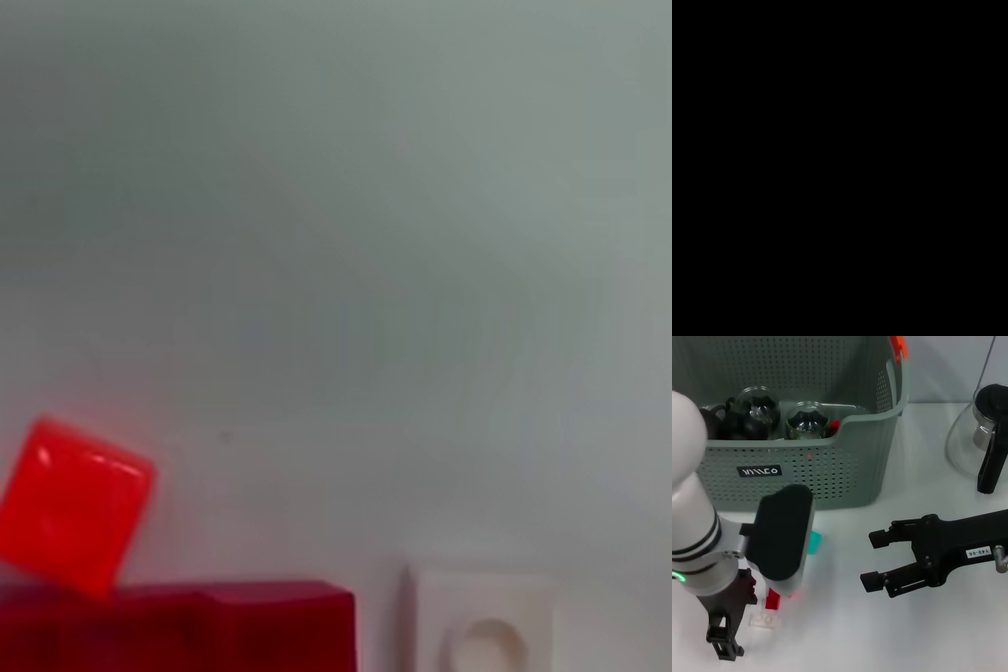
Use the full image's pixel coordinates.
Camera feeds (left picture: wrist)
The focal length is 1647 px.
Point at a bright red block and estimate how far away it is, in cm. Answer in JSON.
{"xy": [69, 502], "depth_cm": 19.2}
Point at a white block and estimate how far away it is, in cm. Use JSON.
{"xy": [481, 640], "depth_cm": 19.8}
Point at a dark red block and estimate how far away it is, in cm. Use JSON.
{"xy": [136, 665], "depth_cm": 18.9}
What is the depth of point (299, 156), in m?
0.203
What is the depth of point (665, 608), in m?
0.199
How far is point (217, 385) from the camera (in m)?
0.200
